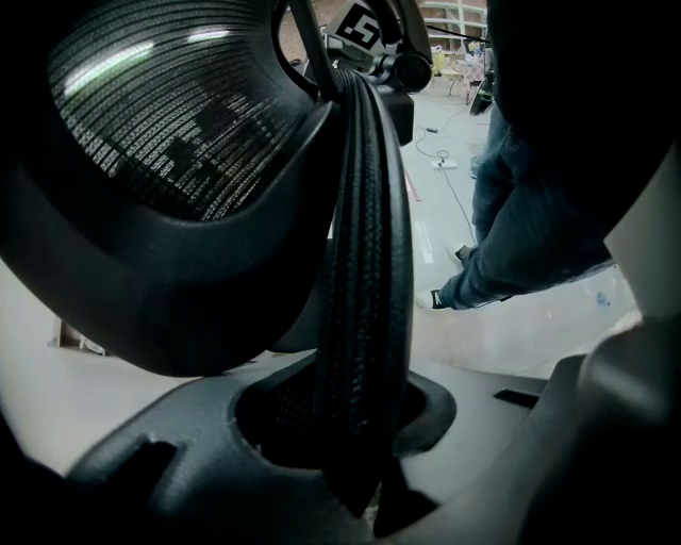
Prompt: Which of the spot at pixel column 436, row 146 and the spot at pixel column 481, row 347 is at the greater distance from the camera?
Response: spot at pixel column 436, row 146

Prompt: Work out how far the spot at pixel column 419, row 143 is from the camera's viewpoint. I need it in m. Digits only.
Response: 1.35

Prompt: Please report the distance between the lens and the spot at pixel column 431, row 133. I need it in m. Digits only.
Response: 1.36

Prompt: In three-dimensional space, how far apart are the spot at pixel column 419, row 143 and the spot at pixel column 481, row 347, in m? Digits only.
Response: 1.92

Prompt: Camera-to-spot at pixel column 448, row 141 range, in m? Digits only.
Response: 1.27

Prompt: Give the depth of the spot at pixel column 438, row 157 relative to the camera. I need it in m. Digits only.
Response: 1.23

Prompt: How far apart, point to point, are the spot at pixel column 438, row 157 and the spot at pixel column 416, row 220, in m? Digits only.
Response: 0.84

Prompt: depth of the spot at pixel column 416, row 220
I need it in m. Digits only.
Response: 1.11

